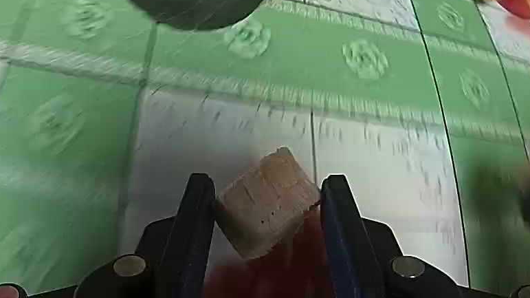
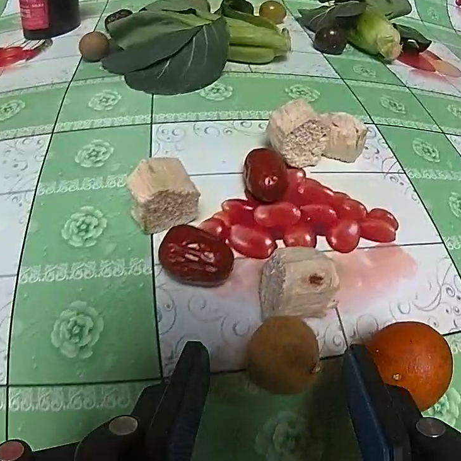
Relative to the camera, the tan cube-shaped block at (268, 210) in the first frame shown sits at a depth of 10.4 centimetres.
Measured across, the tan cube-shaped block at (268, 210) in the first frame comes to 2.7 centimetres.
